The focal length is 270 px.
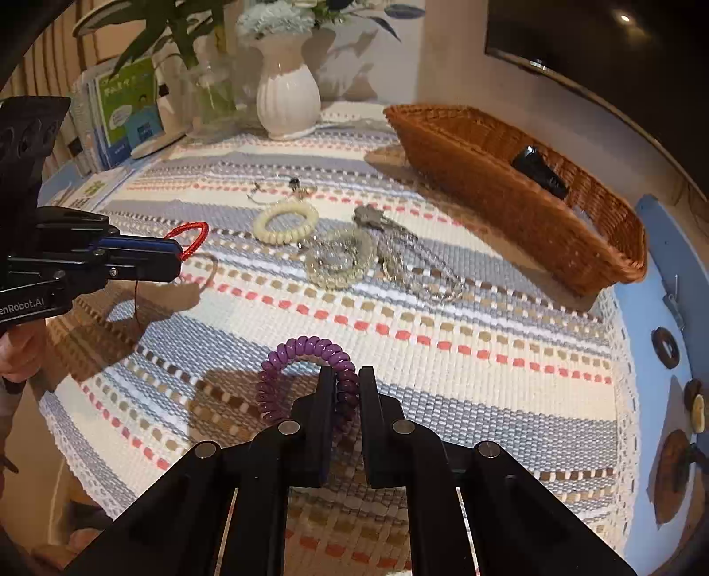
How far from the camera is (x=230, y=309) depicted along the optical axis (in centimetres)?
17.0

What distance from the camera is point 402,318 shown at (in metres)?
0.16

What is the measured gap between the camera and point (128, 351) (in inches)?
5.81

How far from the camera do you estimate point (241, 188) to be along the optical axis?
10.30 inches

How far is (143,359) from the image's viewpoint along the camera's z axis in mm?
145

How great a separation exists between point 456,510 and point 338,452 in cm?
8.3

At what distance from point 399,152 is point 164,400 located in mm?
357

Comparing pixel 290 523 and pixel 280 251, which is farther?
pixel 280 251

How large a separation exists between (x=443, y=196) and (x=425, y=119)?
0.362 feet

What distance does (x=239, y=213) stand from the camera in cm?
23.3

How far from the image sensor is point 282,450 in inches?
2.68

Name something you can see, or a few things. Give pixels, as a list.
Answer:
- purple coil bracelet [306, 349]

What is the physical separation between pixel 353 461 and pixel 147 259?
0.477 feet

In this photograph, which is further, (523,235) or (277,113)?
(277,113)

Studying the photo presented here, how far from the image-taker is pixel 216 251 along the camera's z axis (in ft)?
0.66

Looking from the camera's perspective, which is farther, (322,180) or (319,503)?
(322,180)

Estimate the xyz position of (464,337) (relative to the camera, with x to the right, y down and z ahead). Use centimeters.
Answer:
(7.0, 2.1, 15.5)

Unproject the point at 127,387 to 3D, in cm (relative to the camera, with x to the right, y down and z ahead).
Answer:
(-14.9, 5.7, 13.2)
